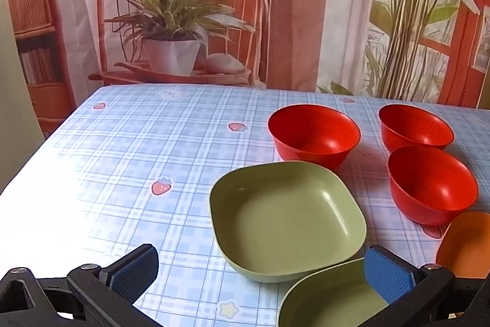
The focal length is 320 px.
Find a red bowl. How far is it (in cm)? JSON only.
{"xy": [433, 188], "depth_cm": 37.6}
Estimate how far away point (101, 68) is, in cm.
75.0
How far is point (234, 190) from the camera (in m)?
0.355
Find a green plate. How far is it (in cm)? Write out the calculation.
Pixel: (284, 221)
Opposite edges: (216, 238), (353, 199)
Size in the image = sqrt((353 - 216)**2 + (238 - 199)**2) = 142 px
Actual size ~ 14.7 cm
Depth = focal length * actual size / size in the image = 320 * 14.7 / 142 = 33.1 cm
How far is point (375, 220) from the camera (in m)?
0.349
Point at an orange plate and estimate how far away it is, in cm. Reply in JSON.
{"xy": [478, 242], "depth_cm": 30.7}
